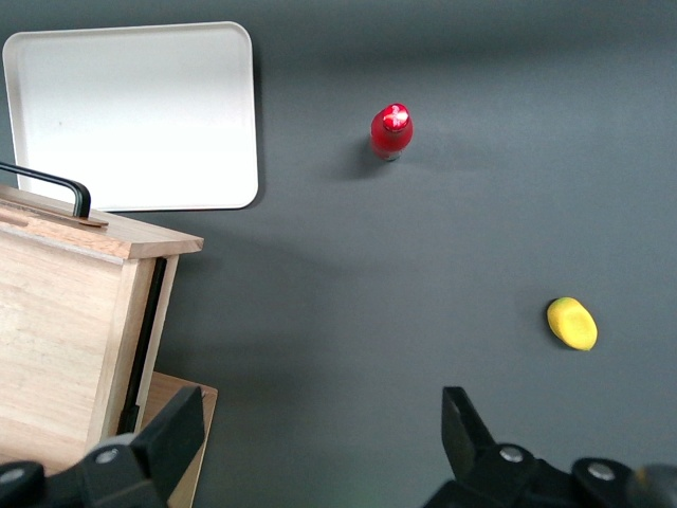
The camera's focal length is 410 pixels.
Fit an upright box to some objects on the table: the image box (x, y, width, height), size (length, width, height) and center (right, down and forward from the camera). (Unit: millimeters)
red bottle: [371, 104, 43, 57], [42, 40, 188], [63, -144, 518] mm
yellow oval object: [547, 297, 51, 53], [78, 53, 38], [343, 103, 600] mm

